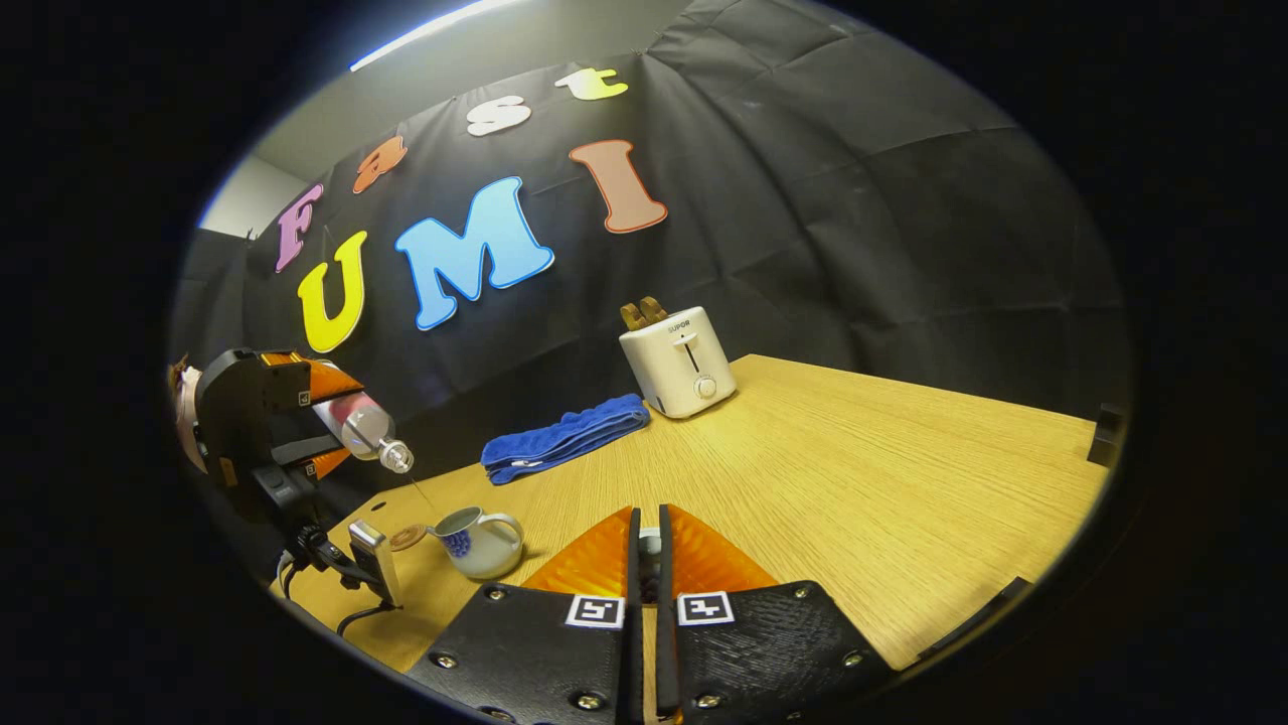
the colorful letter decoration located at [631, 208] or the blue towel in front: The blue towel
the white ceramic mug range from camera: 0.21 meters
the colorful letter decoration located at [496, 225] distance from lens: 0.62 meters
